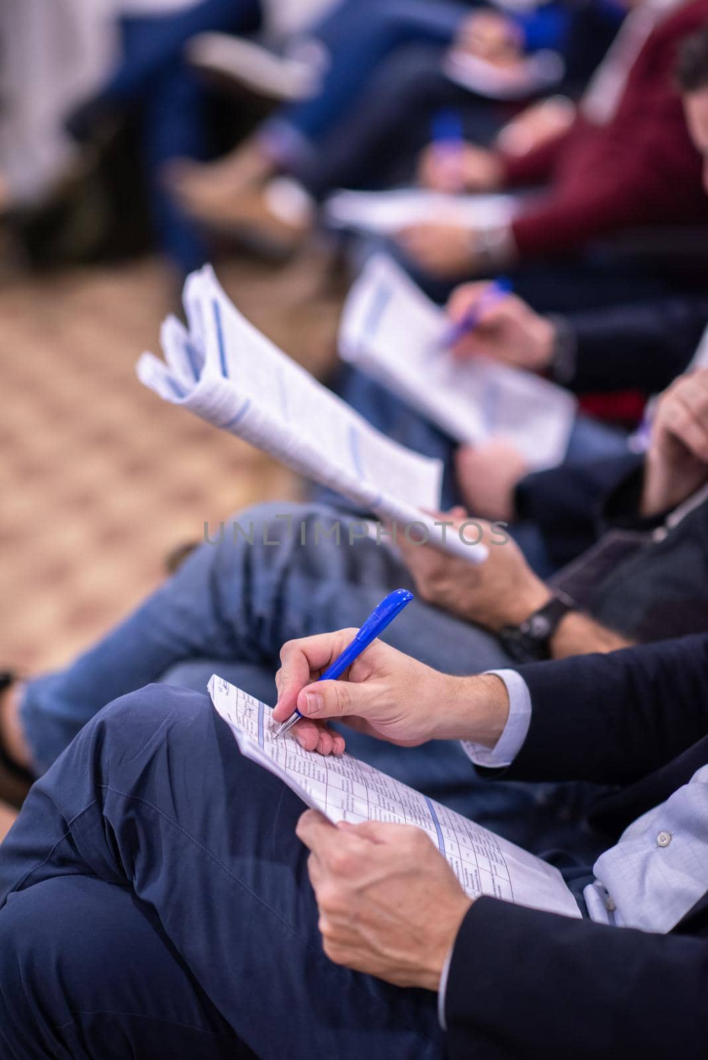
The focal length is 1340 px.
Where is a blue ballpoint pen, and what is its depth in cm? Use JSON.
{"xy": [360, 641], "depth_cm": 83.8}
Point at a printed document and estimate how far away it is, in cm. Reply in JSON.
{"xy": [393, 805], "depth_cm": 83.8}
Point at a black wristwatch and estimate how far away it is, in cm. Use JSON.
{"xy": [536, 630], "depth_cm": 102.9}
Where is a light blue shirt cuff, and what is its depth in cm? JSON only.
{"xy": [511, 726], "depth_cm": 90.2}
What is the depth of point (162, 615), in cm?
104.7
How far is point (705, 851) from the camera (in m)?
0.832
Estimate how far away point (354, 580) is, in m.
1.034
